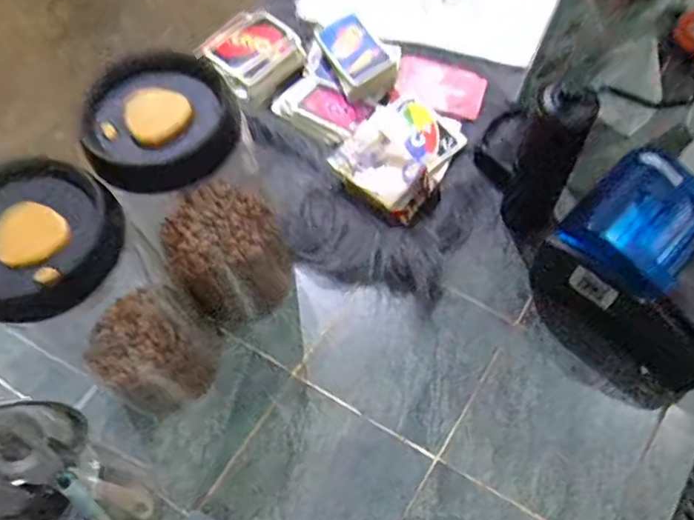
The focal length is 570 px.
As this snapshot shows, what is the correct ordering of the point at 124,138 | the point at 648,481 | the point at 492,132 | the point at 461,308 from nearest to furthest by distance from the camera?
the point at 124,138 < the point at 648,481 < the point at 461,308 < the point at 492,132

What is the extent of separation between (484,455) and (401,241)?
0.689ft

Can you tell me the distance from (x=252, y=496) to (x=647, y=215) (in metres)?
0.399

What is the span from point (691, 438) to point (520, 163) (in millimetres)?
298

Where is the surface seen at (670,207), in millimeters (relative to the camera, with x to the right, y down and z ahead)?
(264, -42, 460)

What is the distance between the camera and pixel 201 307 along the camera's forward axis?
492mm

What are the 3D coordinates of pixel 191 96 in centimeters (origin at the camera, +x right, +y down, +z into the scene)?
(-9.8, -10.2, 38.9)

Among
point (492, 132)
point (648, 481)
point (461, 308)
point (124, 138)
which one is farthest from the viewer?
point (492, 132)

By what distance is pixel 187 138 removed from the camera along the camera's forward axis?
38.0 centimetres

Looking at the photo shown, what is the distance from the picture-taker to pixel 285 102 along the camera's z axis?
645 mm

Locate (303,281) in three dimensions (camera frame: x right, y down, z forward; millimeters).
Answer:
(-41, 22, 557)

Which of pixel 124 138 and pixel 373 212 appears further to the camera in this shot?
pixel 373 212

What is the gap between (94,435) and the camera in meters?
0.490

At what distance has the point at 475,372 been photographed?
0.505m

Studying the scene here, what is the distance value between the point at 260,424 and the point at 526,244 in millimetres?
306

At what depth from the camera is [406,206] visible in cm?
55.8

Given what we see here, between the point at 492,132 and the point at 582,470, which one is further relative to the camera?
the point at 492,132

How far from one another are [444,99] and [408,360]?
29.7cm

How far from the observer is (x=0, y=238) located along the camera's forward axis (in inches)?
13.46

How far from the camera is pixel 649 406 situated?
0.476m

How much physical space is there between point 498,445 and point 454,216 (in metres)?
0.223

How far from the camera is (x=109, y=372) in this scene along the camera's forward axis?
453 mm
